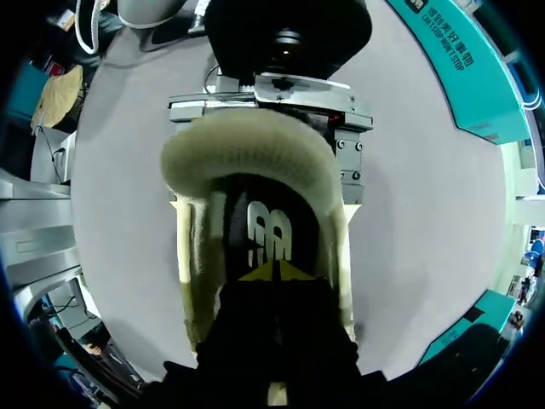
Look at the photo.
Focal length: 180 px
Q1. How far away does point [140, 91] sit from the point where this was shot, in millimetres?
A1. 147 mm

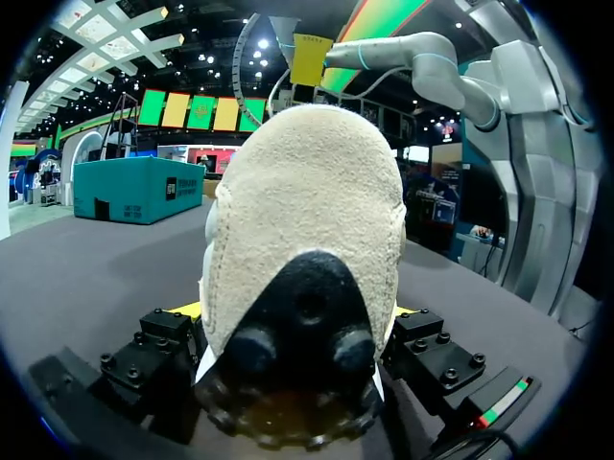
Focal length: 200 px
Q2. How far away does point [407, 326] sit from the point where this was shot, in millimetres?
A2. 65 mm

